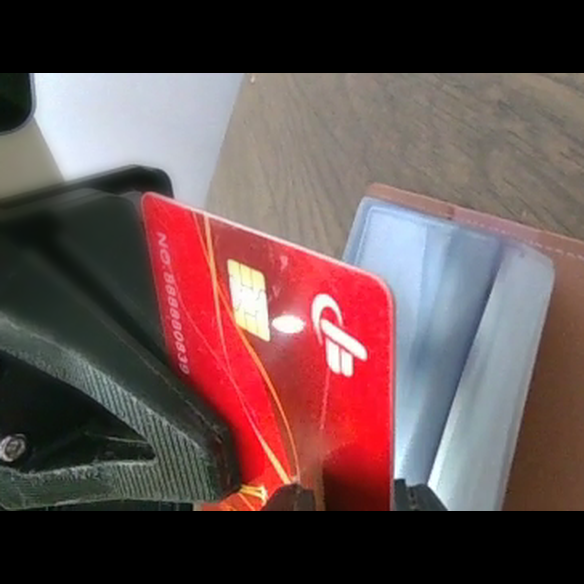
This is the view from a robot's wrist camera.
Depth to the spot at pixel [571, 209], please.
I'd estimate 12.1 centimeters.

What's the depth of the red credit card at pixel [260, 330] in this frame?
Depth: 9.0 centimeters.

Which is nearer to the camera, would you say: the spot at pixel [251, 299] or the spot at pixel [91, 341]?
the spot at pixel [251, 299]

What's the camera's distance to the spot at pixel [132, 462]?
It's about 12.4 centimeters away.

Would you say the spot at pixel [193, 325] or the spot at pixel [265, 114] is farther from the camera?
That's the spot at pixel [265, 114].

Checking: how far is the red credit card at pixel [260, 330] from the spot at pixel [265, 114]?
Somewhere around 35.5 centimeters.

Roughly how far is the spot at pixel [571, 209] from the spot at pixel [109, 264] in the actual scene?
roughly 9.7 centimeters

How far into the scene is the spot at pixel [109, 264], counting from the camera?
Somewhere near 13.9 centimeters.

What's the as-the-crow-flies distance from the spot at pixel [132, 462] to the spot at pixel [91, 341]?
I'd say 2.5 centimeters.

